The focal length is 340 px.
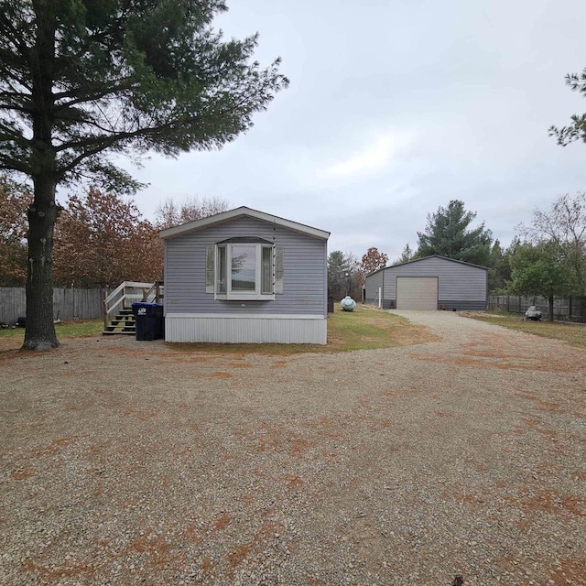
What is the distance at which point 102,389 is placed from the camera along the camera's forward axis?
4719 mm

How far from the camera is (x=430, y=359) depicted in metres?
7.09

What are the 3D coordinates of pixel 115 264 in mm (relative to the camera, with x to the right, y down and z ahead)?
(-9063, -1475, 17219)

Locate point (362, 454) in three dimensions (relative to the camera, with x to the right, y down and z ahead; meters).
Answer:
(0.58, 1.35, 2.82)

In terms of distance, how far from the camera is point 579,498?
87.8 inches

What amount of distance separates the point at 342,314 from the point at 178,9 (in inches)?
541

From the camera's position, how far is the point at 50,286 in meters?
8.12

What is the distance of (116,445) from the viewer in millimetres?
2951

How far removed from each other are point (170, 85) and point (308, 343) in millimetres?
6578

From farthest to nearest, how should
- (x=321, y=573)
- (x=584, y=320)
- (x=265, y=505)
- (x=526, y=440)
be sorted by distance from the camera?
(x=584, y=320) → (x=526, y=440) → (x=265, y=505) → (x=321, y=573)

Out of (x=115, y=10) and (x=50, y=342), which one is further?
(x=50, y=342)

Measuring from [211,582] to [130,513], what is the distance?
79cm

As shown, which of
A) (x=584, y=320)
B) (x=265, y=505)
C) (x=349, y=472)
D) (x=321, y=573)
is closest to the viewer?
(x=321, y=573)

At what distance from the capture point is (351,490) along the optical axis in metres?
2.30

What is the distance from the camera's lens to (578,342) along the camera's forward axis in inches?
378

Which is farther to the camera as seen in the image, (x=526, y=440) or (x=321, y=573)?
(x=526, y=440)

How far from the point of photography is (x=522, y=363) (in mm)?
6699

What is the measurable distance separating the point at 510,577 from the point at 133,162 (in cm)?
1035

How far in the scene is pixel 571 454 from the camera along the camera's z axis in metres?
2.88

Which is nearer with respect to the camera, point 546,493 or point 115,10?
point 546,493

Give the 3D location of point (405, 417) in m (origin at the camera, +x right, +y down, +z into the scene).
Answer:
(1.24, 1.37, 3.71)

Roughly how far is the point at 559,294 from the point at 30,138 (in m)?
20.7

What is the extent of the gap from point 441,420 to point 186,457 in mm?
2612
